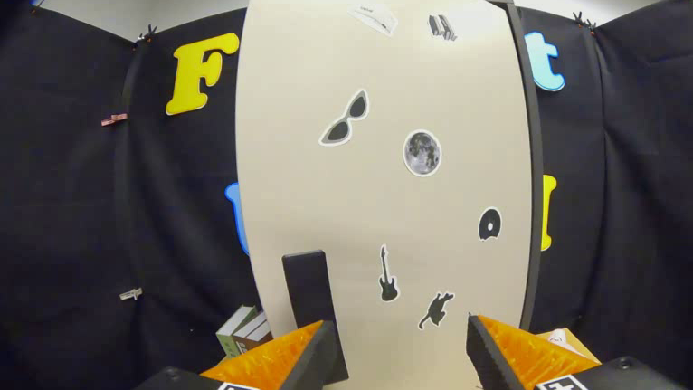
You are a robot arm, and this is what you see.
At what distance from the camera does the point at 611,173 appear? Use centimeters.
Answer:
73.9 cm
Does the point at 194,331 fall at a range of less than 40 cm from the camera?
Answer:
no
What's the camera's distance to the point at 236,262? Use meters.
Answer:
0.794 m
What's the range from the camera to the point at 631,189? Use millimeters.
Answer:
638 mm
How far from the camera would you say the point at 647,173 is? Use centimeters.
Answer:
56.2 cm
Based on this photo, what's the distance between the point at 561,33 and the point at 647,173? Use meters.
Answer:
0.681 m
